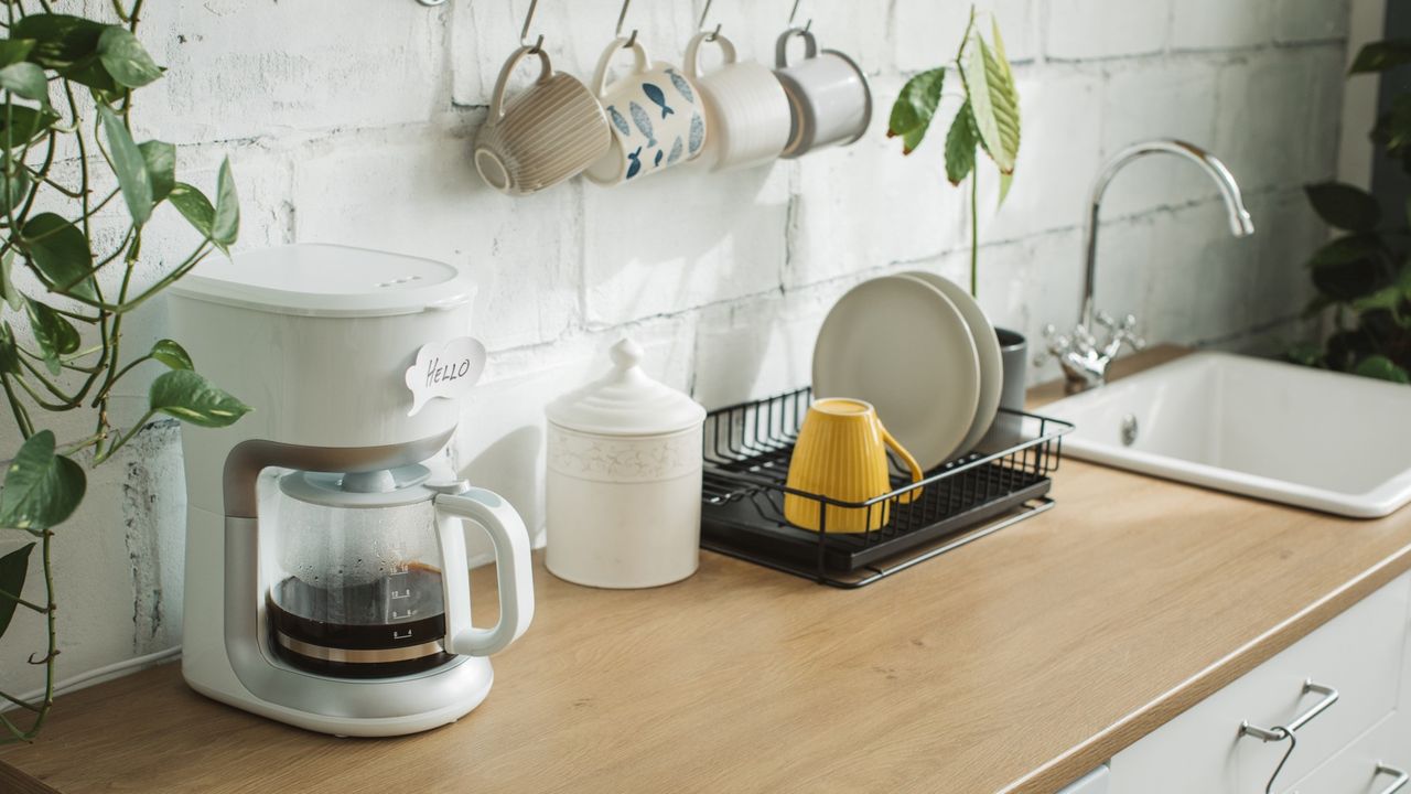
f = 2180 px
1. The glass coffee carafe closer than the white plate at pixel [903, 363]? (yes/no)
yes
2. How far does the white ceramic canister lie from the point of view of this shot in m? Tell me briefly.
It's about 1.64 m away.
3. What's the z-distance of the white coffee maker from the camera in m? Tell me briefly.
The white coffee maker sits about 1.40 m away.
